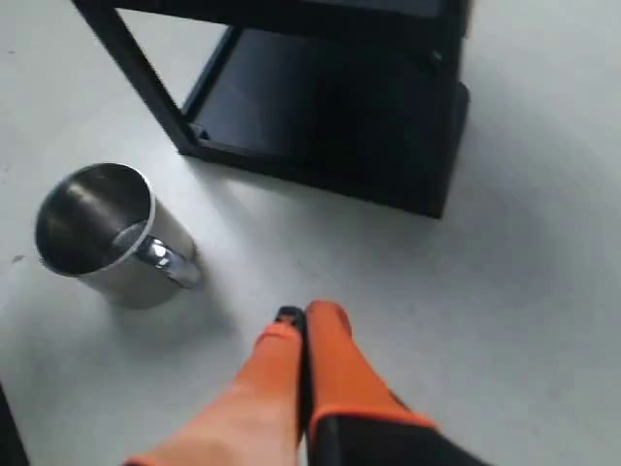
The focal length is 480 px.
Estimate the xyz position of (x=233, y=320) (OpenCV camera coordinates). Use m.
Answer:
(-0.054, 0.077, 0.344)

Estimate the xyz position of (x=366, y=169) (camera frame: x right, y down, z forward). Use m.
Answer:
(0.044, -0.034, 0.364)

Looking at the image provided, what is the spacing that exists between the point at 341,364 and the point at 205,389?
265 millimetres

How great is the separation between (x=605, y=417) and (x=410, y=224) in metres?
0.165

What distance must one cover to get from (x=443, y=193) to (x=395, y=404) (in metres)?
0.279

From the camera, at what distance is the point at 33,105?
494 millimetres

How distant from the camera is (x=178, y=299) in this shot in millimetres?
360

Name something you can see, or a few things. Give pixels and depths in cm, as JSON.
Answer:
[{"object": "mug", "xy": [102, 234], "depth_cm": 37.9}]

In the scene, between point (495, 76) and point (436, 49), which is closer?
point (436, 49)

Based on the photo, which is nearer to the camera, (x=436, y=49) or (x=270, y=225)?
(x=436, y=49)

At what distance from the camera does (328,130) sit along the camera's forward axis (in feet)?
1.271

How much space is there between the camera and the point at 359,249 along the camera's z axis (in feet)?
1.164

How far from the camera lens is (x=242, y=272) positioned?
36.2 centimetres

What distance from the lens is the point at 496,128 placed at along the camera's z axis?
1.263 feet

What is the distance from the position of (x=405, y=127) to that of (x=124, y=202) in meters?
0.225

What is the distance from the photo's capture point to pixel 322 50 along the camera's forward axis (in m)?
0.433

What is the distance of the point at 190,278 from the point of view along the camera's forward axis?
1.048 ft

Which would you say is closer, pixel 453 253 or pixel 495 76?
pixel 453 253
